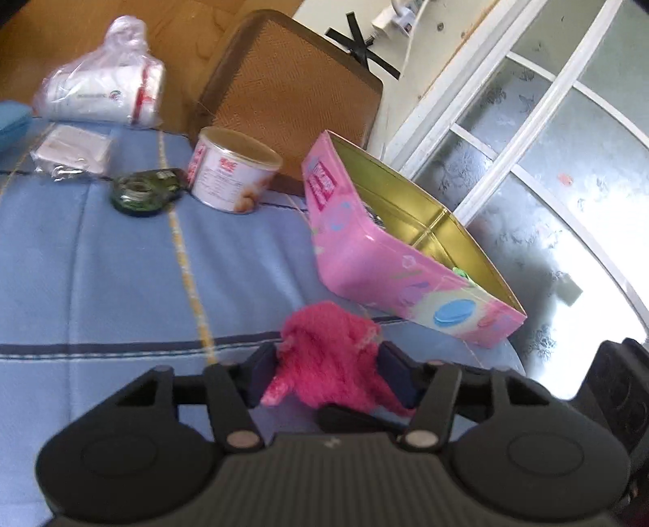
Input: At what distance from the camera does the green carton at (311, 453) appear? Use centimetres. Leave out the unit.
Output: Not in this picture.
Input: From where the camera stands, is point (360, 485) or the blue bedspread at (122, 276) closer?
Output: point (360, 485)
Input: Work out how far point (521, 290) is from the camera's viewpoint. Use centimetres. Leave out the unit.
Output: 52.8
Input: camera to point (306, 184) longer than camera to the open pink tin box at (365, 247)?
Output: Yes.
Input: Of the white can and point (182, 99), which lies nearer to the camera?
Output: white can
